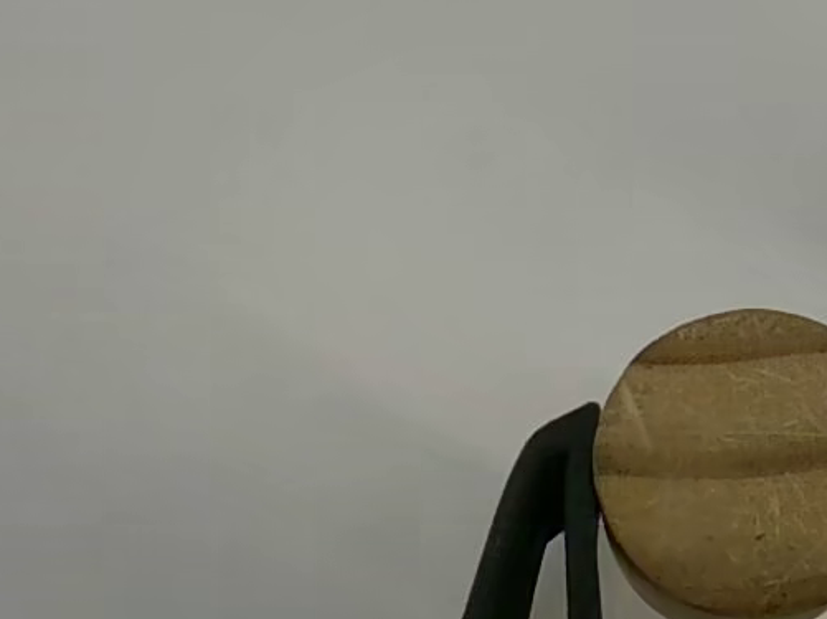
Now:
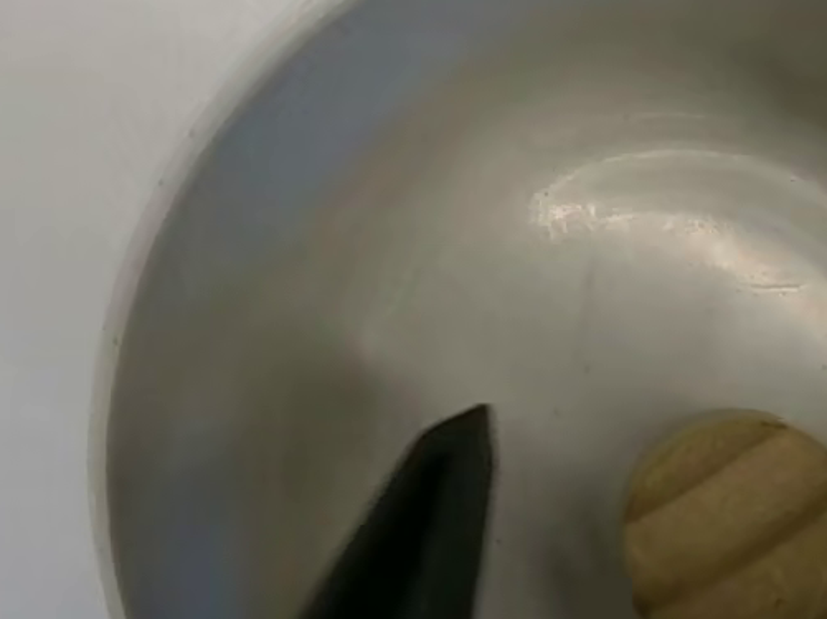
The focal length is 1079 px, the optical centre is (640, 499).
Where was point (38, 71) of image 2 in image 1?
[363, 456]
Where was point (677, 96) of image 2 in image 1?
hidden
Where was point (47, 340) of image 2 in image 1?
out of view
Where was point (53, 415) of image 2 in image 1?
out of view
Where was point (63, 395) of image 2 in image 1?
out of view
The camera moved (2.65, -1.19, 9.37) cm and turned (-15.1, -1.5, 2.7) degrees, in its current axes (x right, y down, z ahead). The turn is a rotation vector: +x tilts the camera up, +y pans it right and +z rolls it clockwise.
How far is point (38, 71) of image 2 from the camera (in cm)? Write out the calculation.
Match in image 1: (363, 456)
Lens distortion: small
Without the rotation = (363, 456) rotated by (15.1, 1.5, -2.7) degrees = (373, 176)
Disparity in x = 373 - 38 = 335 px
Pixels from centre = 373 - 640 = -267 px
Depth = (focal length * move right - pixels from centre * move ahead) / disparity = (1079 * 2.65 - (-267) * 9.37) / 335 = (2859.35 - (-2501.79)) / 335 = 5361.14 / 335 = 16.0 cm
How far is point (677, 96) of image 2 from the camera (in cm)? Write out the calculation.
Match in image 1: hidden, so can't triangulate
Depth ~ 14.6 cm
